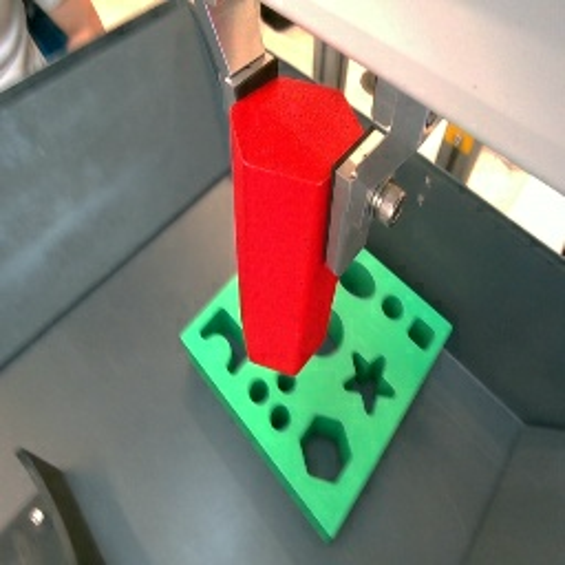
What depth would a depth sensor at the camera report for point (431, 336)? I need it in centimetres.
41.4
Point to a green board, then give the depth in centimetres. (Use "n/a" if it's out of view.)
(307, 398), 37.7 centimeters
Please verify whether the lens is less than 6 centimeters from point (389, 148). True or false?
false
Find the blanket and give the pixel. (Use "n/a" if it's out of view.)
n/a
